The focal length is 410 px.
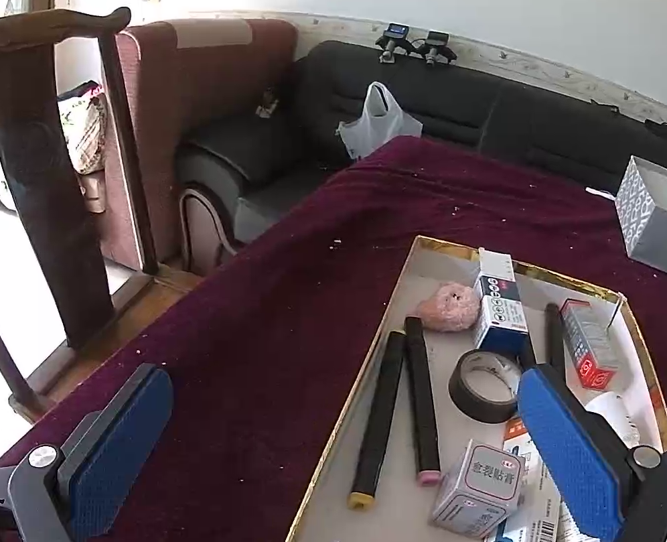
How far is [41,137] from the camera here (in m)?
0.440

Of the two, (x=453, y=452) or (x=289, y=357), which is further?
(x=289, y=357)

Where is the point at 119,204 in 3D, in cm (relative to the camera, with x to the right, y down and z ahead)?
(-74.3, -22.3, 127.6)

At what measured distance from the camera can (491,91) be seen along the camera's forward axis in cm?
137.2

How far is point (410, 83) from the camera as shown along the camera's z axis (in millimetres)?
1435

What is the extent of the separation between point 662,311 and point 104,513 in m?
0.556

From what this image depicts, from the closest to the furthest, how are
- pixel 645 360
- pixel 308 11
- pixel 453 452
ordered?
pixel 453 452 → pixel 645 360 → pixel 308 11

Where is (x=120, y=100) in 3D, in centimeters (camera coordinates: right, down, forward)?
(-34.9, -27.3, 56.2)

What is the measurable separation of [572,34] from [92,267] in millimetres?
1810

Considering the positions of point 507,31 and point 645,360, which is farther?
point 507,31

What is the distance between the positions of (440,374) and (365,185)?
0.308 m

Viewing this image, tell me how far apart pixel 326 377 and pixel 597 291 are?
0.272 m

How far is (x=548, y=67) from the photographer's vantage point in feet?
4.569

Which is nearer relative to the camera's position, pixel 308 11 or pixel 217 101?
pixel 217 101

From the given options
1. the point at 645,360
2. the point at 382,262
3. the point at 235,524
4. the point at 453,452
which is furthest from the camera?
the point at 382,262

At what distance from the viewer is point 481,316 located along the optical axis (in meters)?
0.307

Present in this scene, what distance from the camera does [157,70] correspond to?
3.438 feet

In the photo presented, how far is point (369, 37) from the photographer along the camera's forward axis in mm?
1606

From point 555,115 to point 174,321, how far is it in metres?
1.533

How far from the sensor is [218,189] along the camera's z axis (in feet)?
4.266

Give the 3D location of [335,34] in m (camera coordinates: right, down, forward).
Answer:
(0.004, -1.074, 1.652)

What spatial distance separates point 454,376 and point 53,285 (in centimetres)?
54.9

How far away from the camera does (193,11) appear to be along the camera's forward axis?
180.8 centimetres
